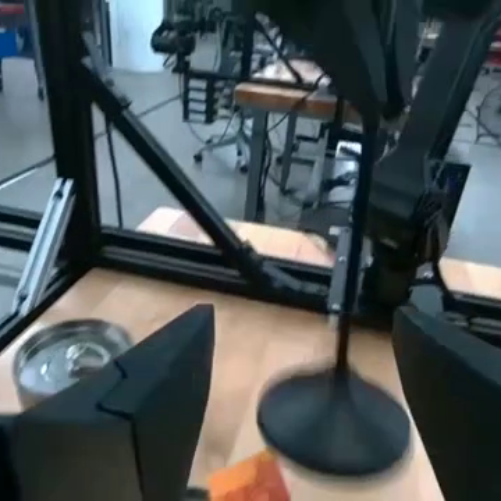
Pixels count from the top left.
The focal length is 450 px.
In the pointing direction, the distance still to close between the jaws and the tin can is 6.4 in.
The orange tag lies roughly 5.6 in from the fingertips.
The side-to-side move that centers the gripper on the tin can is 5.6 in left.
